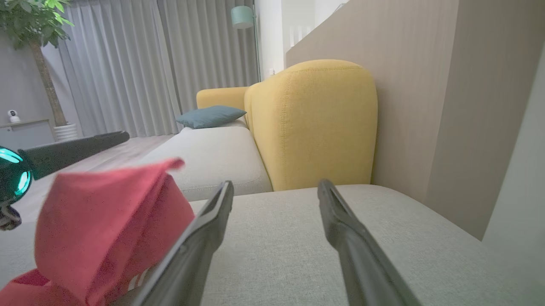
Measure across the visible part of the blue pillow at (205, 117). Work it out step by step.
Physical size: about 53.9 cm
Opposite edges: (180, 123), (243, 110)
Apparent size = sqrt((243 - 180)^2 + (123 - 110)^2) = 64 px
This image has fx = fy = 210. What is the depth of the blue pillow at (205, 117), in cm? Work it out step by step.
Depth = focal length * physical size / apparent size = 210 * 53.9 / 64 = 176.9 cm
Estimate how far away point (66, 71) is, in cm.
305.6
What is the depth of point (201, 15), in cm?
315.4
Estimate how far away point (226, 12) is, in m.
3.193
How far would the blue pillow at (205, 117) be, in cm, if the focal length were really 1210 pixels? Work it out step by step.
Depth = focal length * physical size / apparent size = 1210 * 53.9 / 64 = 1019.0 cm
